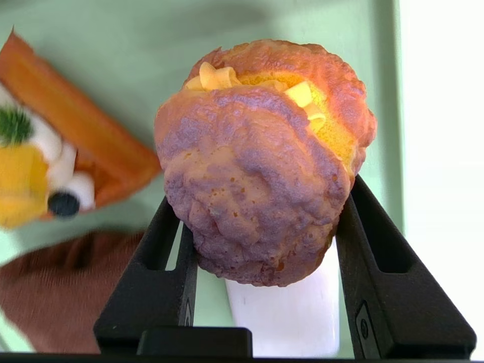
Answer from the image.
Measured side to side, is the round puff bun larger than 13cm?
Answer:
No
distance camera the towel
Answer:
15.0cm
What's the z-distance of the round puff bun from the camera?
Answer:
8.7cm
